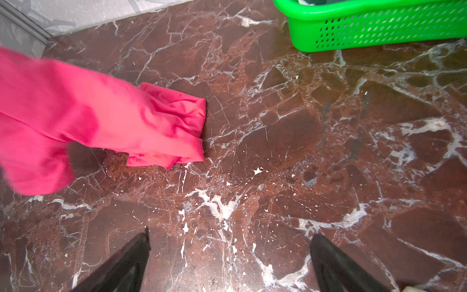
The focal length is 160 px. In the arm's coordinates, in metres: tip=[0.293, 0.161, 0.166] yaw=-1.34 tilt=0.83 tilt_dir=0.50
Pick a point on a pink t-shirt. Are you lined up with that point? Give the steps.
Pink t-shirt: pixel (88, 113)
Spot straight below the gripper: (256, 219)
Offset right in the picture ~ -0.227 m
Offset up in the picture ~ 0.141 m
Picture right, in the arm's axes = (cos(yaw), sin(yaw)) = (cos(-1.34), sin(-1.34)) = (0.229, -0.973)
Picture up, in the arm's axes = (-sin(yaw), cos(yaw)) = (0.973, 0.229)
Move = offset right * picture right + offset up * picture up = -0.227 * (0.229, -0.973) + 0.141 * (0.973, 0.229) = (0.085, 0.253) m
Target = tip + move = (0.293, 0.161) + (0.085, 0.253) = (0.378, 0.414) m
Distance to move = sqrt(0.085**2 + 0.253**2) = 0.267 m
Lined up (within 0.02 m)? 0.267 >= 0.02, so no
